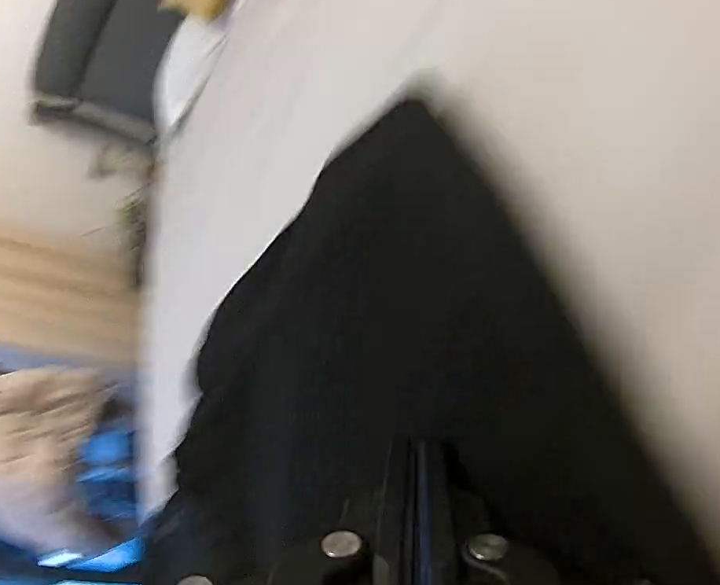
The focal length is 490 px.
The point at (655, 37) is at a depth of 4.1 inches.
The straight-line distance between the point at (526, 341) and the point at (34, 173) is 87.3 inches.
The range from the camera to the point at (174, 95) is 48.3 inches.
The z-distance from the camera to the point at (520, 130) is 5.5 inches.
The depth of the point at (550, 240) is 4.8 inches.
